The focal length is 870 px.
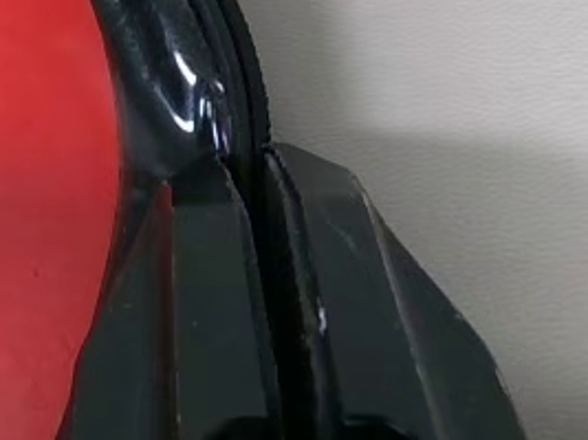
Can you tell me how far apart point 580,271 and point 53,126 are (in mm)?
64

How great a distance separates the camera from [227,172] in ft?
0.289

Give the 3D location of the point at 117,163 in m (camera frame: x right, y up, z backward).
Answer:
(-0.021, 0.007, -0.101)

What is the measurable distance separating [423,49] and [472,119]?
0.011m

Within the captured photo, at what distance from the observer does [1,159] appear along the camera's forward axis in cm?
10.3

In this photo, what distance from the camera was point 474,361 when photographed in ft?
0.232

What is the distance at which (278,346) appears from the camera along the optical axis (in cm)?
7.7

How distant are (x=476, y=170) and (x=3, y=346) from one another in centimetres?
6.1

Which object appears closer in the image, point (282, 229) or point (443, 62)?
point (282, 229)

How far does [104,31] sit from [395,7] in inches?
1.54

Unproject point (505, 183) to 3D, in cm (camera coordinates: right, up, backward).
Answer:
(2.5, 0.5, -11.0)

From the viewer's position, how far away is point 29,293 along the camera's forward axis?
0.100m

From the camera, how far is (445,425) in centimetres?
6.6

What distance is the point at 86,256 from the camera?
100mm

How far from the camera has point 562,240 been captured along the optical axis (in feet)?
0.355

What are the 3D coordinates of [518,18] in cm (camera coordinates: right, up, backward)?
(2.9, 2.6, -11.4)

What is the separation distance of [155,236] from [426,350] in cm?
2.5

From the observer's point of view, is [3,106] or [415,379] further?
[3,106]

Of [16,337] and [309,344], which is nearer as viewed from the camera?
[309,344]

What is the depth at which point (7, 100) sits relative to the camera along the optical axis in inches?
4.08

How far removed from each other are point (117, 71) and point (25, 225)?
2.2cm
